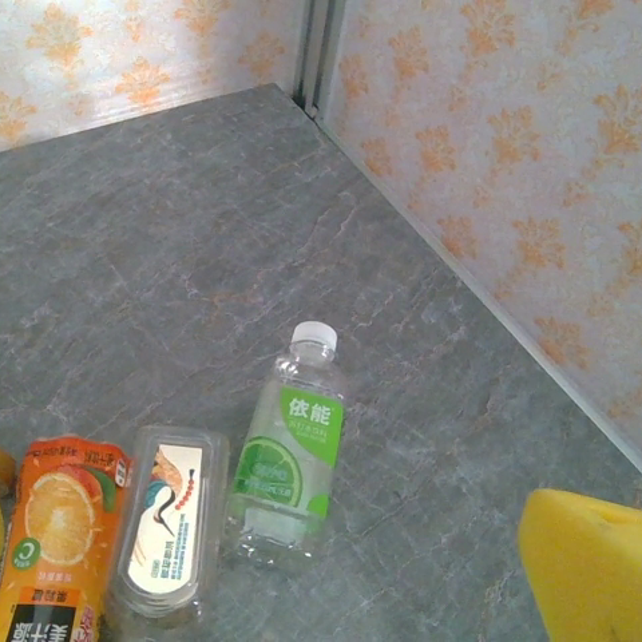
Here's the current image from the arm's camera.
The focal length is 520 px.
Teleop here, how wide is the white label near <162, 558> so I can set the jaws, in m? 0.030 m
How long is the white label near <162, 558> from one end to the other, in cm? 7.6 cm
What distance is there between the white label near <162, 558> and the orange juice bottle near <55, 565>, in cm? 5.4 cm
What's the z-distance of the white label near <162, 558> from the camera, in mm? 269 mm
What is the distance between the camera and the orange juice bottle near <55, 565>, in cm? 26.4 cm
